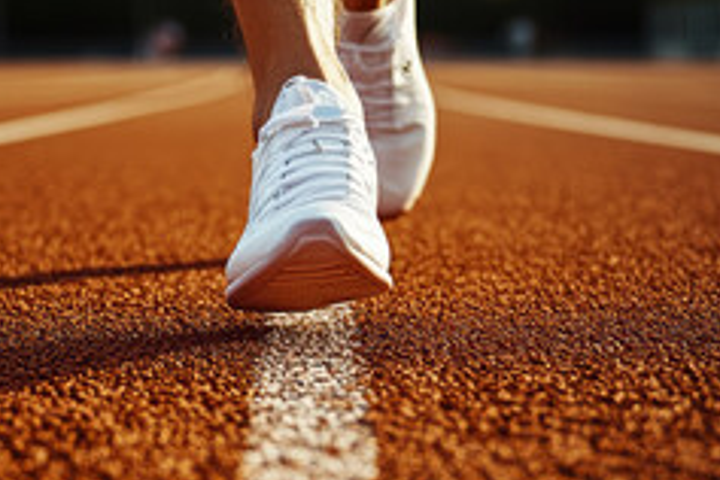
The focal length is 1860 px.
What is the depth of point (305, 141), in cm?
123.7
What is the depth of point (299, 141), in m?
1.24
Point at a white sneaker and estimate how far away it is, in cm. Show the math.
Pixel: (311, 208)
Edge pixels: (299, 308), (323, 83)
Size in the image = √((323 − 299)² + (308 − 83)²) = 226 px
Physical size ≈ 14.2 cm
Depth = focal length × physical size / size in the image = 1860 × 14.2 / 226 = 116.9 cm
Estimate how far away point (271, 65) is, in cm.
132.6
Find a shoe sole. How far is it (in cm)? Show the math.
Pixel: (308, 274)
Edge pixels: (226, 290), (372, 262)
Size in the image = √((372 − 226)² + (290 − 262)²) = 149 px
Physical size ≈ 9.2 cm
Depth = focal length × physical size / size in the image = 1860 × 9.2 / 149 = 114.8 cm
